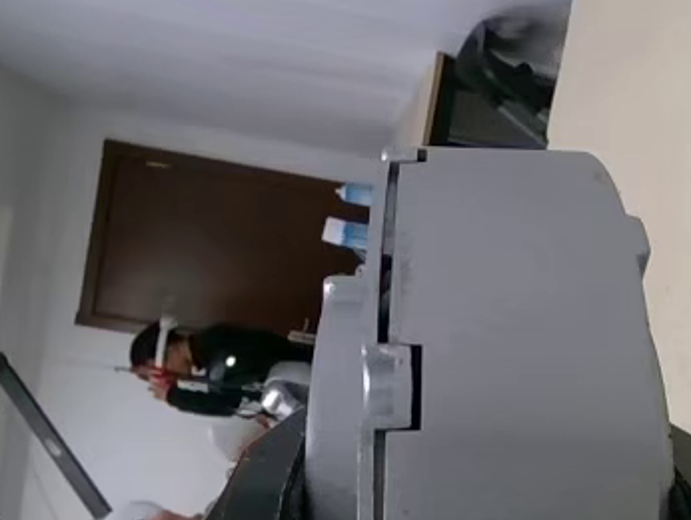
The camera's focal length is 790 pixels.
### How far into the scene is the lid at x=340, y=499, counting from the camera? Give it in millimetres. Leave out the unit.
73

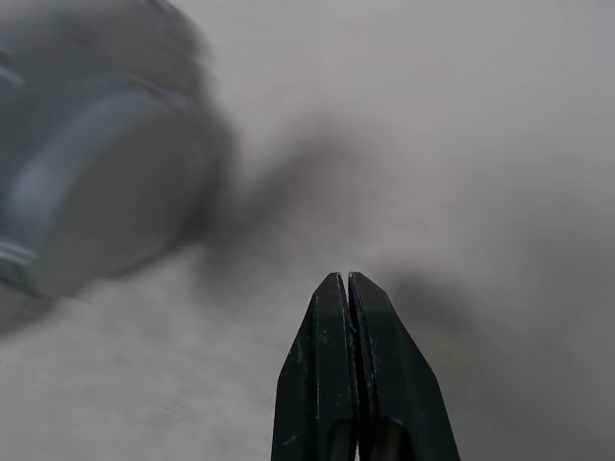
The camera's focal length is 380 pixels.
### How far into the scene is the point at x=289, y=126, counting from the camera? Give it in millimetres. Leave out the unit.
163

